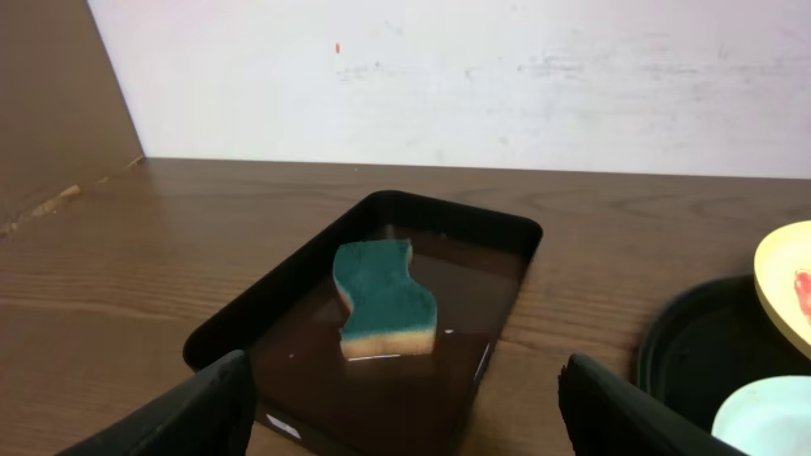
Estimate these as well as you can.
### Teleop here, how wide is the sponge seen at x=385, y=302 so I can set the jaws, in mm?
Approx. 69 mm.

